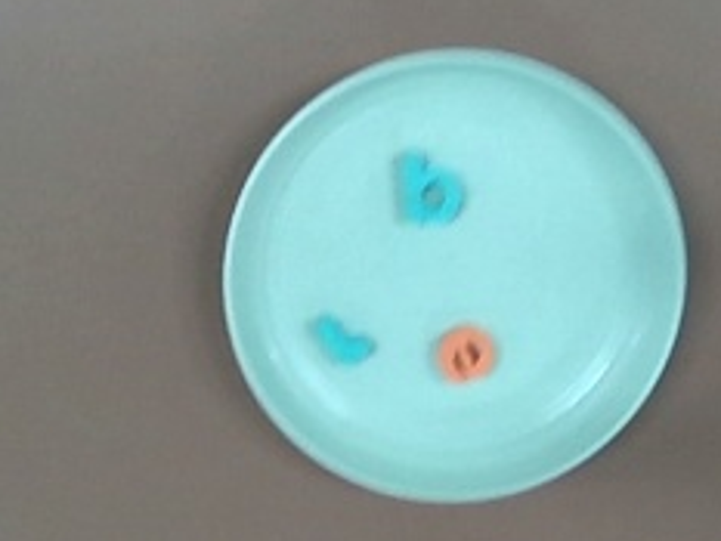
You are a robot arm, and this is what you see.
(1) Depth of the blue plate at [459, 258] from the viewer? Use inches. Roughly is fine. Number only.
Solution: 21
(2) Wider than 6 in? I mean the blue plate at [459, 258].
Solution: Yes
